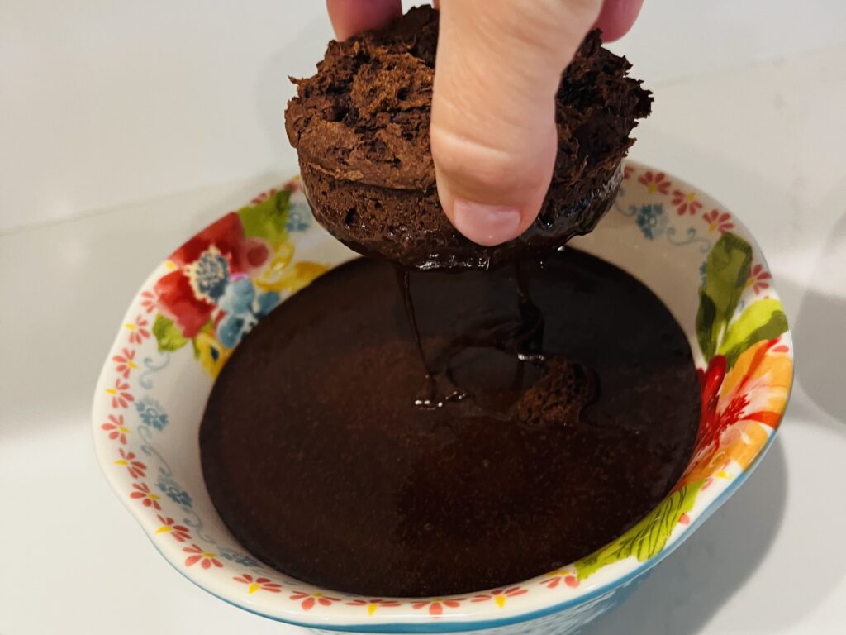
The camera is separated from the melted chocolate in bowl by 0.266 meters.
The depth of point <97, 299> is 0.357 meters.
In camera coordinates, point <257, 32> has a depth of 0.374 meters.
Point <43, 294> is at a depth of 0.362 meters.
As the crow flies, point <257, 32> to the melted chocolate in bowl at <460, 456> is 0.169 meters.
